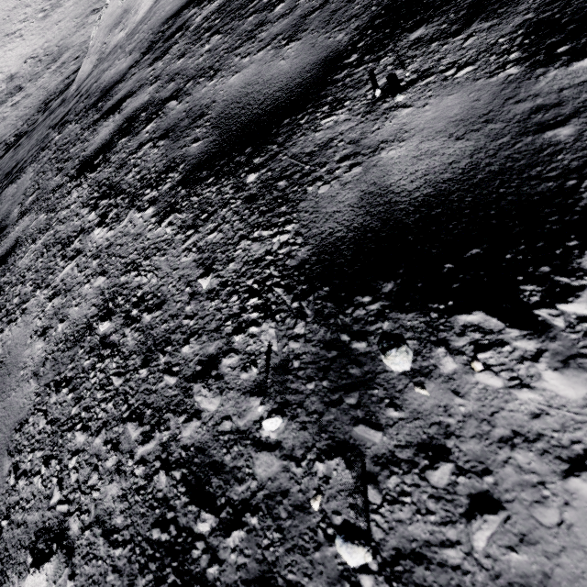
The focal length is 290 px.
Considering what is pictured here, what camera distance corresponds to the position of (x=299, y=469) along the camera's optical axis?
631mm

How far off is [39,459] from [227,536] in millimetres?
995

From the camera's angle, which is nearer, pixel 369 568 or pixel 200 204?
pixel 369 568

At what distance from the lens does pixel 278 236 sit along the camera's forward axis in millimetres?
1021

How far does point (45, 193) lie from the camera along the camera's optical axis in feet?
10.7

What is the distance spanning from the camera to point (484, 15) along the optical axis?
103cm

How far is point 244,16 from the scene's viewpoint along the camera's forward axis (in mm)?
2506

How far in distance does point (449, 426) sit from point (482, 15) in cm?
138

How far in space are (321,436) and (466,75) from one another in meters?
1.16

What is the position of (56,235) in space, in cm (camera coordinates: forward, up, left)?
(236, 47, 191)

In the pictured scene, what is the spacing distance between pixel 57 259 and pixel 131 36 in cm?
546

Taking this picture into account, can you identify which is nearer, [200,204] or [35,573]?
[35,573]

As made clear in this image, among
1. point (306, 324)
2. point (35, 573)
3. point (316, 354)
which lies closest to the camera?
point (316, 354)

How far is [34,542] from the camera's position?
96 centimetres

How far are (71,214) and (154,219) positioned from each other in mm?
1391

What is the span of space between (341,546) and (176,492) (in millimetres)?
506

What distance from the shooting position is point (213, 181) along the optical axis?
4.69 feet

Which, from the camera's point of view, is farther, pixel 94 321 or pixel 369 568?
pixel 94 321

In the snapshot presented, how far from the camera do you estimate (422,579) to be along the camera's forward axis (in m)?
0.45

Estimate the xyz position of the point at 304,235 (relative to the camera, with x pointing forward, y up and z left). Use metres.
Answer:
(0.96, 0.19, -0.04)

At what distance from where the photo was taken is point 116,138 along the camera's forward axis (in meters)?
2.69

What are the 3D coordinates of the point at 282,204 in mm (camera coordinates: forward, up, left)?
(1089, 328, 43)

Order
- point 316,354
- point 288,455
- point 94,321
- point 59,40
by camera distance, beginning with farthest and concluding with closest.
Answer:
point 59,40, point 94,321, point 316,354, point 288,455
